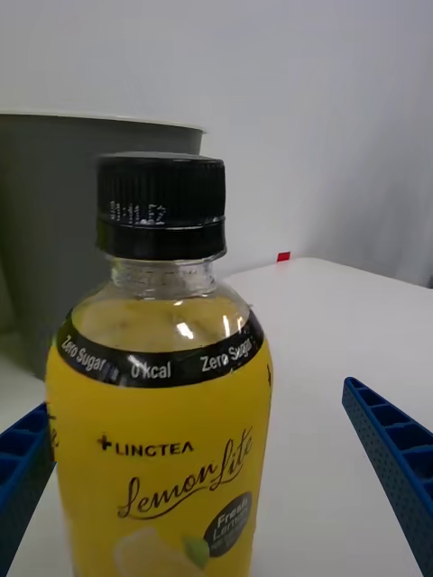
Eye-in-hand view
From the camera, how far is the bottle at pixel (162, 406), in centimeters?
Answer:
7.4 centimeters
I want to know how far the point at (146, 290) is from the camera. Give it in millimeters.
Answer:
85 millimeters
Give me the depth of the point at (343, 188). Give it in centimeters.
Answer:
77.2 centimeters
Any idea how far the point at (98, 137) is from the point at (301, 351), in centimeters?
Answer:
30.0 centimeters
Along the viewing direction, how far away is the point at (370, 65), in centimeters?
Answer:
70.0 centimeters
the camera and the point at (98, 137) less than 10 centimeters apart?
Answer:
no
